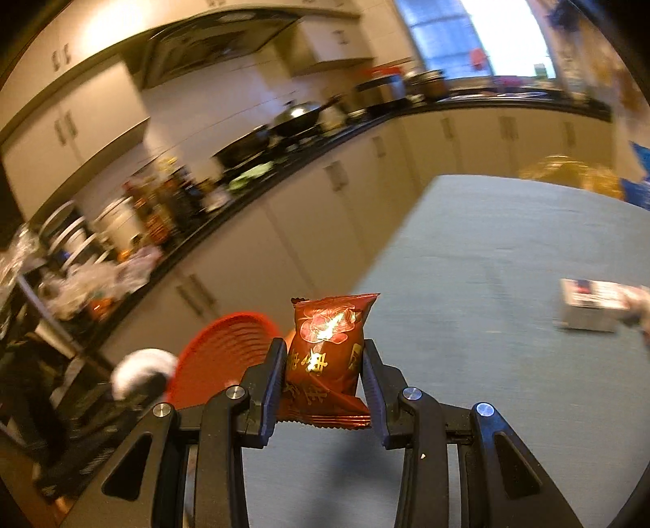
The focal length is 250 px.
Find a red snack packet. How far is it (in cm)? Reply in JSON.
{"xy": [327, 353], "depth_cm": 10.2}
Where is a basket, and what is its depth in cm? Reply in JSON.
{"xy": [228, 353], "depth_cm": 39.1}
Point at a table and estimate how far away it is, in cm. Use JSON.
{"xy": [508, 325], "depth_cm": 18.5}
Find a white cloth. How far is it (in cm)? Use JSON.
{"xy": [140, 370], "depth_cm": 14.2}
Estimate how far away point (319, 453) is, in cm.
17.4
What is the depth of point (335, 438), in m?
0.180
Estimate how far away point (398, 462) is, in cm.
14.5
